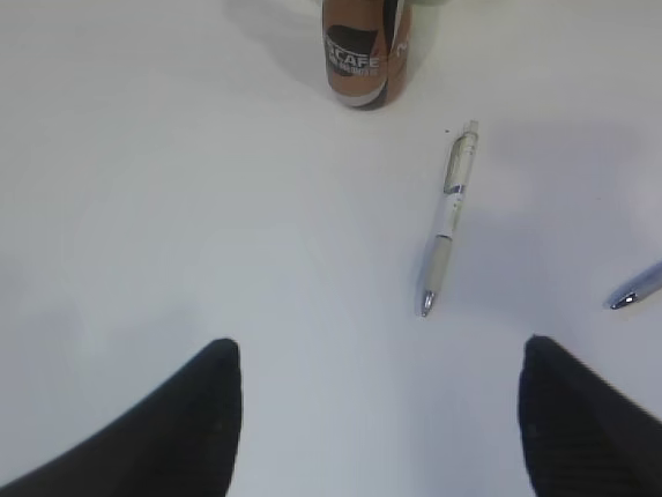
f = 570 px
Question: What's the vertical misalignment between the gripper heading and the bottle, seen in the wrist cam in metres? Number only. Positive means down.
Answer: -0.076

Question: My fingers vs the pen located at (463, 149): how far apart, left to right in metres? Number only. Use signs: + is right.
Answer: 0.062

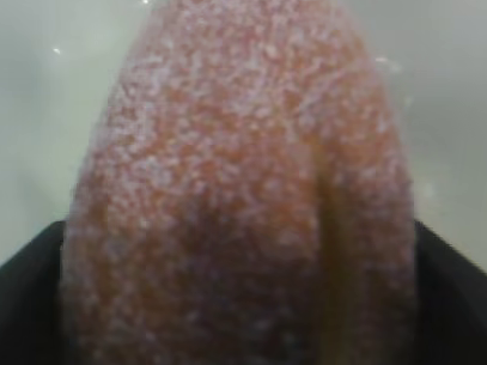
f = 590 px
Question: What's the vertical misalignment between the gripper heading and the bread, seen in the wrist cam in metres? Number only. Count down as positive.
Answer: -0.025

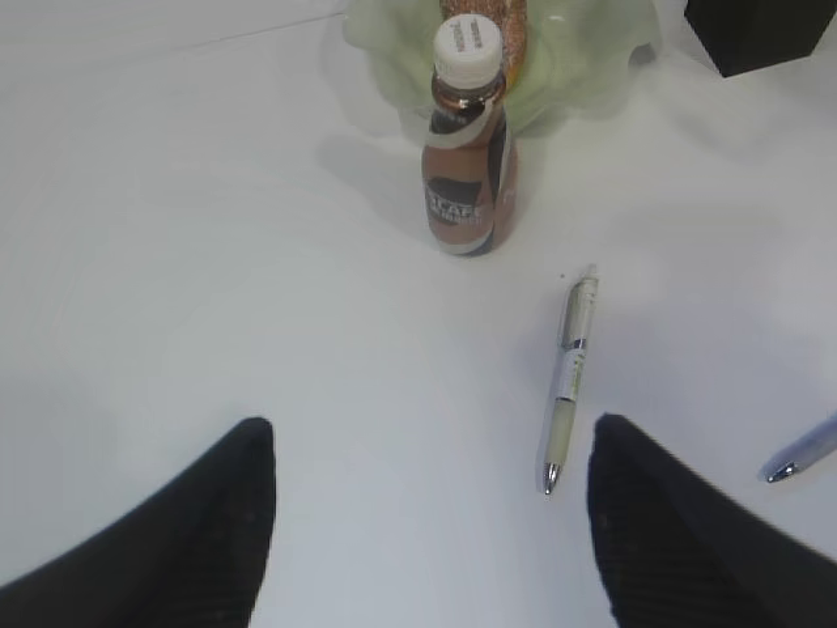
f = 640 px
Question: What's the vertical misalignment between the gripper heading and the white cap, seen in the wrist cam in metres? Number only. Count down as positive.
Answer: -0.075

